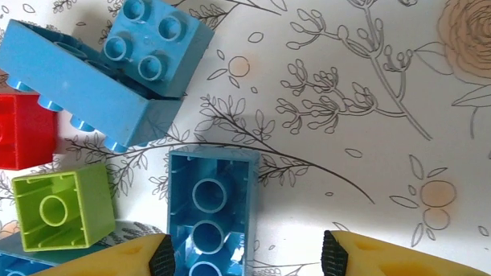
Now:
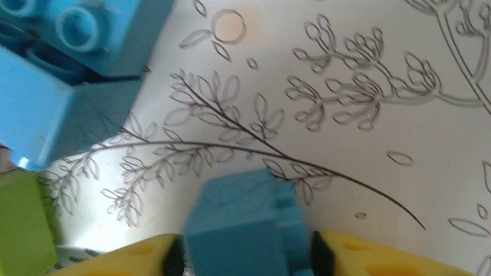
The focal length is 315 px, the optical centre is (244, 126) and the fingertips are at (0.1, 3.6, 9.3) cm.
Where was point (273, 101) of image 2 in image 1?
[268, 115]
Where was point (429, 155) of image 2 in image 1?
[373, 150]
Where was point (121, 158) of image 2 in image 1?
[164, 155]
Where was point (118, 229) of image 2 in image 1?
[159, 207]
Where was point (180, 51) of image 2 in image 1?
[207, 82]
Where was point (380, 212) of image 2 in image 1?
[343, 191]
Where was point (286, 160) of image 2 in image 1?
[277, 155]
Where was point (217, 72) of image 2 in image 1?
[231, 95]
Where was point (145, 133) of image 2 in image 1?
[182, 137]
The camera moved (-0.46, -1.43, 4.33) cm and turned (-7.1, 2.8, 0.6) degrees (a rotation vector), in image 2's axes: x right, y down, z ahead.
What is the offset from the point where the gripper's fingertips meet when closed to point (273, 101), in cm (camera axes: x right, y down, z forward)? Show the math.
Same point in image 1: (268, 115)
Lens distortion: small
Without the rotation = (268, 115) rotated by (7.1, -2.8, -0.6) degrees = (252, 75)
Parallax in y = 75 - 101 = -26 px
Pixels from centre = 75 - 126 = -51 px
Depth = (focal length * move down - pixels from centre * move ahead) / parallax = (315 * (-1.43) - (-51) * 4.33) / (-26) = (-450.45 - (-220.83)) / (-26) = -229.62 / (-26) = 8.8 cm
Right of the camera = (x - centre x) * depth / focal length = (273 - 244) * 8.8 / 315 = 0.8 cm
Down from the camera = (y - centre y) * depth / focal length = (101 - 126) * 8.8 / 315 = -0.7 cm
From the fingertips = (right, down, depth) - fingertips = (0.8, -0.7, 8.8) - (0.1, 3.6, 9.3) = (0.7, -4.3, -0.5) cm
Between the fingers? no
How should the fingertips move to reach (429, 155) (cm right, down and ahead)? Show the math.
Same point in image 1: (373, 150)
Lens distortion: small
Without the rotation = (373, 150) rotated by (7.1, -2.8, -0.6) degrees = (355, 110)
Parallax in x = 355 - 429 = -74 px
Pixels from centre = 355 - 244 = 111 px
Depth = (focal length * move right - pixels from centre * move ahead) / parallax = (315 * (-0.46) - 111 * 4.33) / (-74) = (-144.9 - 480.63) / (-74) = -625.53 / (-74) = 8.5 cm
Right of the camera = (x - centre x) * depth / focal length = (429 - 244) * 8.5 / 315 = 5.0 cm
Down from the camera = (y - centre y) * depth / focal length = (155 - 126) * 8.5 / 315 = 0.8 cm
From the fingertips = (right, down, depth) - fingertips = (5.0, 0.8, 8.5) - (0.1, 3.6, 9.3) = (4.9, -2.8, -0.8) cm
Between the fingers? no
